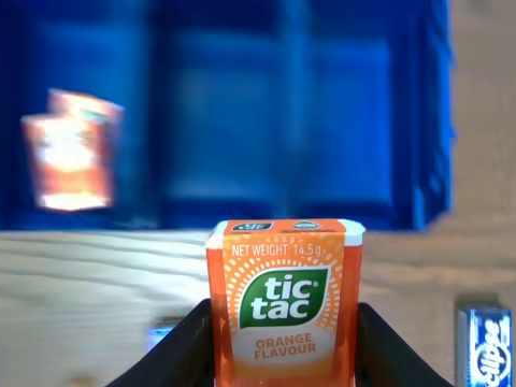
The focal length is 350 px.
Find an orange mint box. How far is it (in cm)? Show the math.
Position in the image: (284, 263)
Endpoints: (212, 303), (357, 303)
Size in the image = 357 − 212 = 145 px
Actual size ≈ 3.5 cm
Depth = focal length × actual size / size in the image = 350 × 3.5 / 145 = 8.4 cm
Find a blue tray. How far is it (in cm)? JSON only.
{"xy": [318, 154], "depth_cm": 29.4}
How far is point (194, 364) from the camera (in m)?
0.075
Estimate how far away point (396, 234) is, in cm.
30.2
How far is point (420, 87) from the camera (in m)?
0.244
